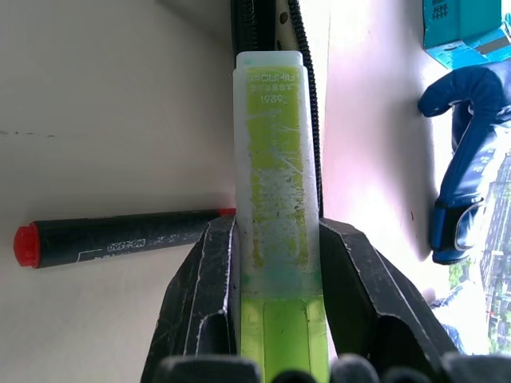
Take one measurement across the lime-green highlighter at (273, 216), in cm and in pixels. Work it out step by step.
True size ≈ 2.3 cm
Endpoints: (236, 218), (318, 215)
Apparent size = √((318 − 236)² + (218 − 215)²) = 82 px
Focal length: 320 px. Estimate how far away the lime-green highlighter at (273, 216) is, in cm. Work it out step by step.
Distance from the camera = focal length × true size / apparent size = 320 × 2.3 / 82 = 9.0 cm
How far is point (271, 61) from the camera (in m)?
0.095
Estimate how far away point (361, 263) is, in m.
0.068
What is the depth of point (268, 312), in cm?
8.6
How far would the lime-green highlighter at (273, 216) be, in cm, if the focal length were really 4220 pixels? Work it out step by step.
Distance from the camera = focal length × true size / apparent size = 4220 × 2.3 / 82 = 118.4 cm
